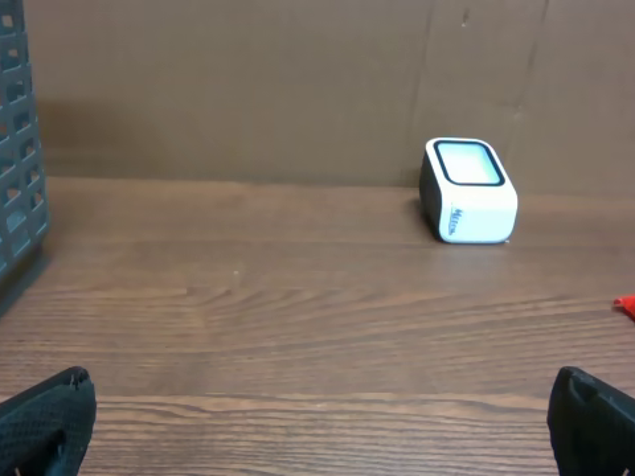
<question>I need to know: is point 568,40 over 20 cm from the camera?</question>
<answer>yes</answer>
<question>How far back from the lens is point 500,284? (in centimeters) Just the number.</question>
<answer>43.1</answer>
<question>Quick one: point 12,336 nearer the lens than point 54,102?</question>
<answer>yes</answer>
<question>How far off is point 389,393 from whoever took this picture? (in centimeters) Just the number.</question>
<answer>30.5</answer>
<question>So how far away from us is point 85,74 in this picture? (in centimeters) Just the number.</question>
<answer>55.7</answer>
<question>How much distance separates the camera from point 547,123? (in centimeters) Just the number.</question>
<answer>60.1</answer>
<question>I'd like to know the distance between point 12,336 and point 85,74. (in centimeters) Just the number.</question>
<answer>37.5</answer>
